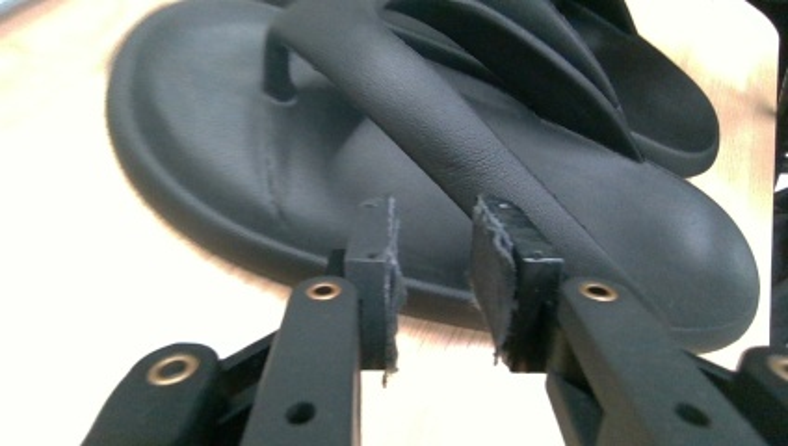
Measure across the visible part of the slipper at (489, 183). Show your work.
Physical span ≈ 28.8 cm
Opposite edges: (109, 87), (747, 249)
Span in the image = sqrt((747 - 109)^2 + (249 - 87)^2) = 658 px
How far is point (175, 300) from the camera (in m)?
0.13
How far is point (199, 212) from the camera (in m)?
0.13
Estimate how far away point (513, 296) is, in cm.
8.0
